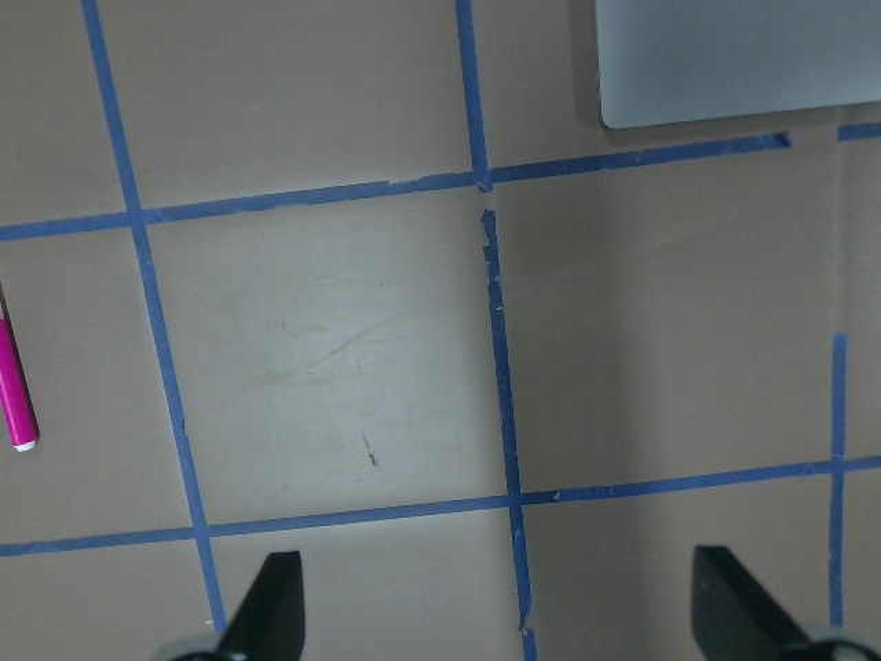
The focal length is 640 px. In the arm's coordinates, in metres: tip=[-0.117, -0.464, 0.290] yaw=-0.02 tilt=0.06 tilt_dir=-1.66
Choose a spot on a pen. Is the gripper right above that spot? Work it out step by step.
Pen: pixel (14, 389)
Going straight down, the gripper lands at: (466, 340)
Gap right in the image ≈ -0.326 m
Gap up in the image ≈ -0.029 m
Image right, in the arm's axes = (cos(yaw), sin(yaw)) = (cos(-0.02), sin(-0.02)) = (1.000, -0.020)
Image up, in the arm's axes = (-sin(yaw), cos(yaw)) = (0.020, 1.000)
Move = gap right × image right + gap up × image up = -0.326 × (1.000, -0.020) + (-0.029) × (0.020, 1.000) = (-0.327, -0.022) m
New position = tip + move = (-0.117, -0.464) + (-0.327, -0.022) = (-0.444, -0.486) m
Distance to move = √((-0.327)² + (-0.022)²) = 0.328 m
Lined up (within 0.02 m)? 0.328 ≥ 0.02, so no
